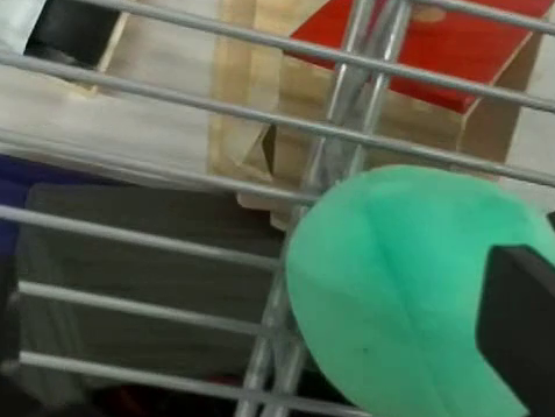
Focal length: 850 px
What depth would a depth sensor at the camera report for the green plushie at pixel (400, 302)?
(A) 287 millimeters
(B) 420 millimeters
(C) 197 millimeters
(C) 197 millimeters
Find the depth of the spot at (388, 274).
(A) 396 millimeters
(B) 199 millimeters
(B) 199 millimeters
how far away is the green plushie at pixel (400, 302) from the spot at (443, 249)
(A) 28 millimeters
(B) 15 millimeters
(B) 15 millimeters
